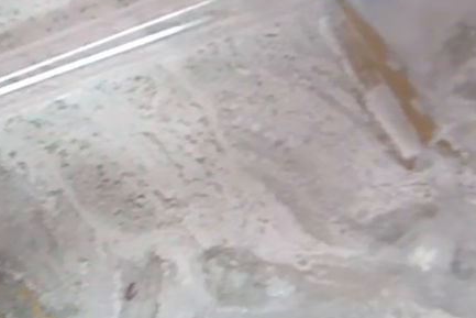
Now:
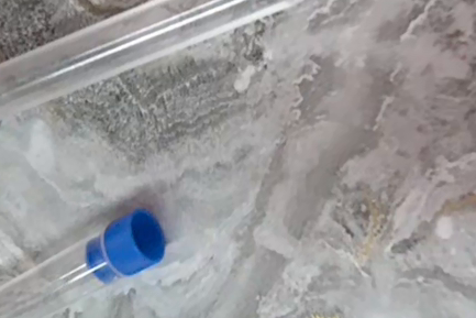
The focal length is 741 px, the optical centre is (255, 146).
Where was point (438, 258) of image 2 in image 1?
out of view
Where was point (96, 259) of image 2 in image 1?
out of view
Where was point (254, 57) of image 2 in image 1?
out of view
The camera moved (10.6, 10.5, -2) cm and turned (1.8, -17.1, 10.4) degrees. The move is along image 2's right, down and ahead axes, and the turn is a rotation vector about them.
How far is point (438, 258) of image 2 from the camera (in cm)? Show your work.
Same point in image 1: out of view, so can't triangulate
Depth ≈ 18.6 cm
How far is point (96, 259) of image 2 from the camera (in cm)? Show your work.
Same point in image 1: out of view, so can't triangulate
Depth ≈ 21.0 cm
